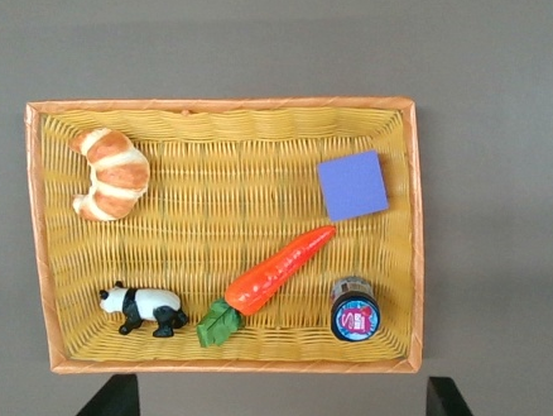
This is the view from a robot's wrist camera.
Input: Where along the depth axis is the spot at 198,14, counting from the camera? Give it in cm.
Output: 55.2
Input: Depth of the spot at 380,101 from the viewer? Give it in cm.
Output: 48.1
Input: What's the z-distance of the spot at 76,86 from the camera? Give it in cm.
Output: 57.0
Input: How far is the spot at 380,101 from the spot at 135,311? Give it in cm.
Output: 34.5
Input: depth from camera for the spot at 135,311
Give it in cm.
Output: 54.8
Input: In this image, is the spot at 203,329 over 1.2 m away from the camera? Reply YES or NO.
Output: NO
